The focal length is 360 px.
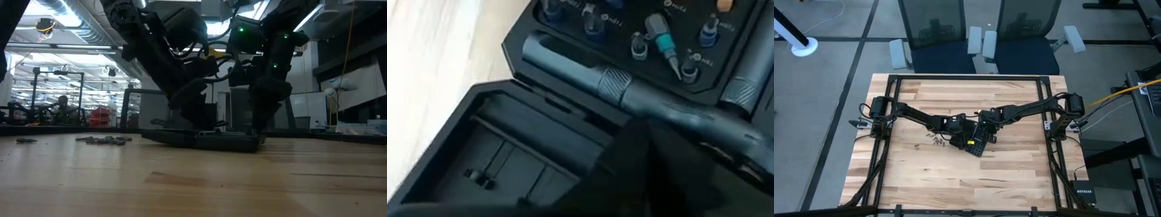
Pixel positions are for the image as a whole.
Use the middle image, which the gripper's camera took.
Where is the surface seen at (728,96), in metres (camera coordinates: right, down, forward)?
(0.045, -0.004, 0.107)

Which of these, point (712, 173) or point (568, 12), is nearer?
point (712, 173)

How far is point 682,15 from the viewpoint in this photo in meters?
0.118

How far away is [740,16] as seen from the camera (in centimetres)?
11.6

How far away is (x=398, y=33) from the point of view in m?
0.163

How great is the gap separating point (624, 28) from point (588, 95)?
0.086ft

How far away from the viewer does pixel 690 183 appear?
2.62 inches

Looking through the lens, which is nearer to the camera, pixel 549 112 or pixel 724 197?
pixel 724 197

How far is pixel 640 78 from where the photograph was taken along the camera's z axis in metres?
0.114

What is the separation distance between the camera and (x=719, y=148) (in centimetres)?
10.7

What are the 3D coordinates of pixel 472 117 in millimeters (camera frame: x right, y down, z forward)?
(-39, 3, 133)

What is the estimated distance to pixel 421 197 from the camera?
0.430 ft

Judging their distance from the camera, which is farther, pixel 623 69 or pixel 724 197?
pixel 623 69

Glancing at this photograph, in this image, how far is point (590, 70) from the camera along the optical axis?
0.116 metres

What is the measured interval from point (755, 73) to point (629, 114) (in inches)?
1.63

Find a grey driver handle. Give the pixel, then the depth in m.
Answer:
[621, 85], 0.113 m

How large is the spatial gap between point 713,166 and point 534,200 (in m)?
0.070

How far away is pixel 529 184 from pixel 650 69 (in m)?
0.057
